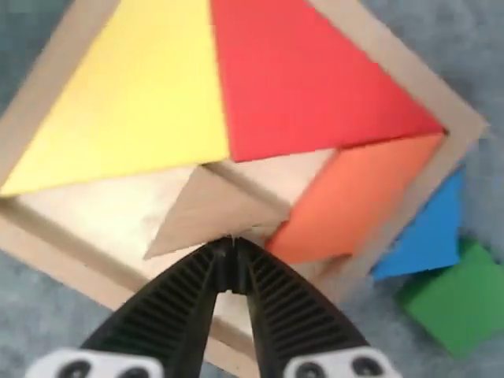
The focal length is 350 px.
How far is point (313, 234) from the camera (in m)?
0.116
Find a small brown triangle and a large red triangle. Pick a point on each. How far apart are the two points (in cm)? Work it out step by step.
Small brown triangle: pixel (213, 208), depth ≈ 10.7 cm
Large red triangle: pixel (302, 90), depth ≈ 10.3 cm
Difference in the image plane ≈ 4.3 cm
Depth difference = 10.7 - 10.3 = 0.4 cm
Distance = √(difference in the image plane² + depth difference²) = √(4.3² + 0.4²) = 4.3 cm
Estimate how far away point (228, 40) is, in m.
0.097
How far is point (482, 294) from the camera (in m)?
0.131
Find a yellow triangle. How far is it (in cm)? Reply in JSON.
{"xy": [137, 109], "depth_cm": 10.0}
